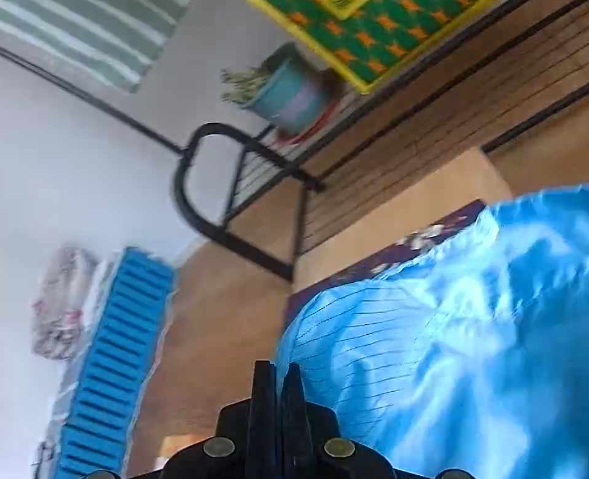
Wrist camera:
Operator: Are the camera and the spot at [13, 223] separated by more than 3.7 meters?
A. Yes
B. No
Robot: B.
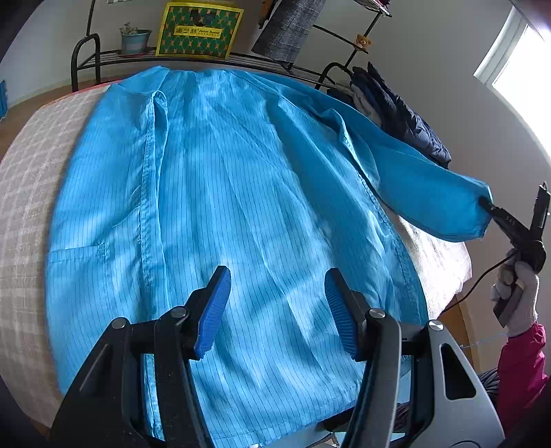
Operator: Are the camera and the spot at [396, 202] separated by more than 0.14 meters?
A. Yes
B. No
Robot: A.
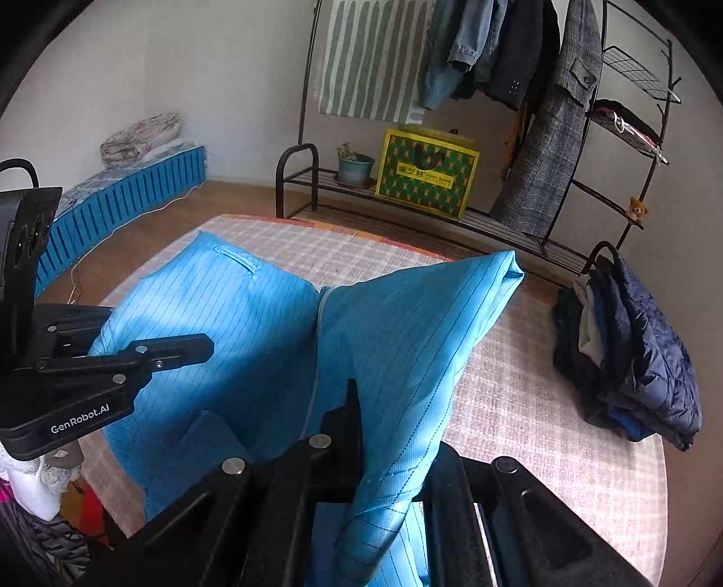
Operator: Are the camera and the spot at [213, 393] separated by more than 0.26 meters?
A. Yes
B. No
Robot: B.
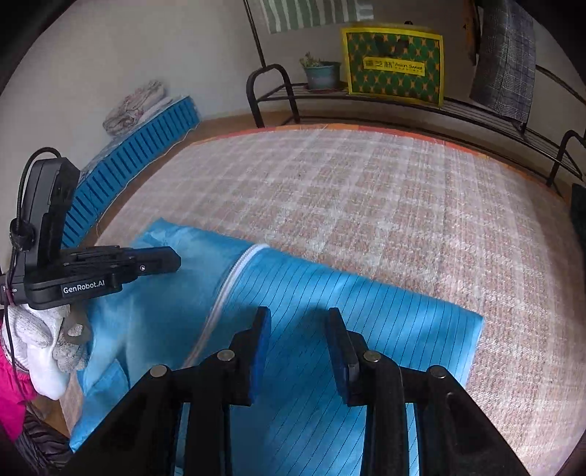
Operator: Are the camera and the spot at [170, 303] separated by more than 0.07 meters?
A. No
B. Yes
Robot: B.
